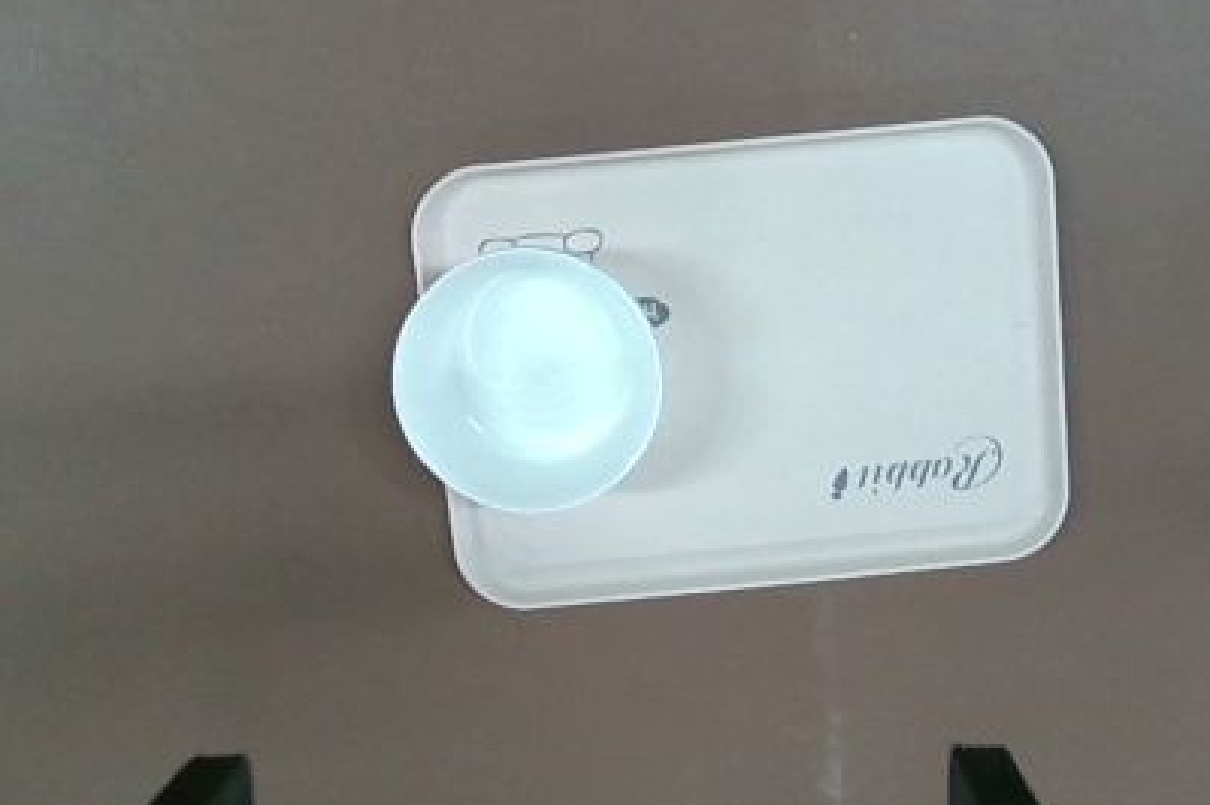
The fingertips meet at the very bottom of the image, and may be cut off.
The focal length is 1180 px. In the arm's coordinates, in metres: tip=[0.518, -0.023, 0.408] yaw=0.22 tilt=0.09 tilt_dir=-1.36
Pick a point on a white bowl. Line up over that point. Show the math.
White bowl: pixel (527, 352)
Spot straight below the gripper: (660, 309)
Error right in the picture ≈ -0.062 m
Error up in the picture ≈ -0.017 m
Picture right, in the arm's axes = (cos(yaw), sin(yaw)) = (cos(0.22), sin(0.22)) = (0.976, 0.218)
Picture up, in the arm's axes = (-sin(yaw), cos(yaw)) = (-0.218, 0.976)
Move = error right · picture right + error up · picture up = -0.062 · (0.976, 0.218) + (-0.017) · (-0.218, 0.976) = (-0.057, -0.030) m
Target = tip + move = (0.518, -0.023) + (-0.057, -0.030) = (0.461, -0.053) m
Length of the move = √((-0.057)² + (-0.030)²) = 0.064 m
Lined up before the move (within 0.02 m)? 0.064 ≥ 0.02, so no
